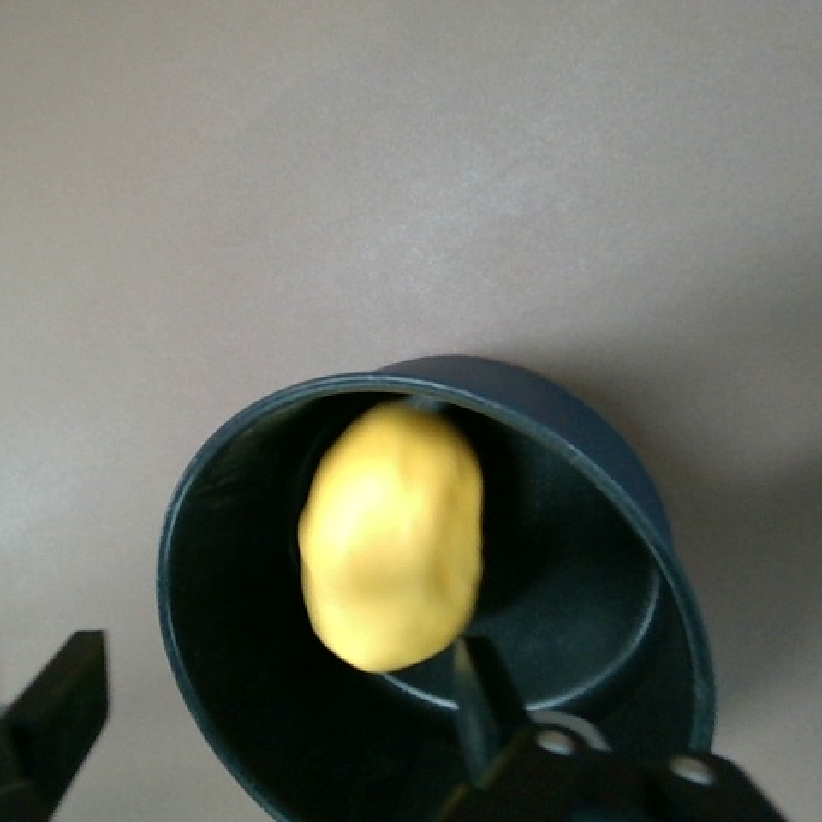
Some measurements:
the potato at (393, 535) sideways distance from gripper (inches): right by 1
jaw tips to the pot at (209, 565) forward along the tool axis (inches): 3
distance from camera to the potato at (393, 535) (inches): 8
